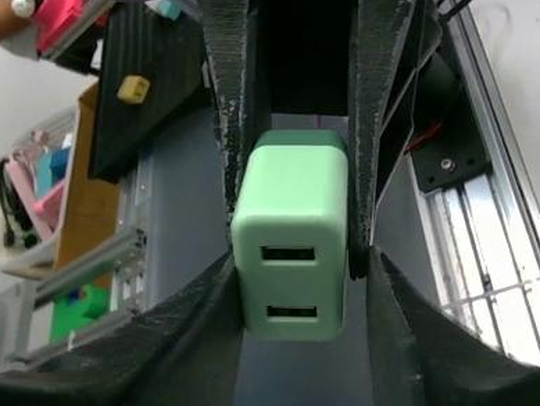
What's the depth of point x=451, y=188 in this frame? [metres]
The depth is 0.487 m.
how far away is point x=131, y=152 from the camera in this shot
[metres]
It's roughly 0.889 m from the lens.
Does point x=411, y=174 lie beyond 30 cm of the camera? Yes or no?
Yes.
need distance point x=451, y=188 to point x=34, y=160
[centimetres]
Roughly 114.2 cm in a straight line.
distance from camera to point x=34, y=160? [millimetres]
The camera is 1362 mm from point x=34, y=160.
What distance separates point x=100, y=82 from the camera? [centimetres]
I'd estimate 105.8 cm.
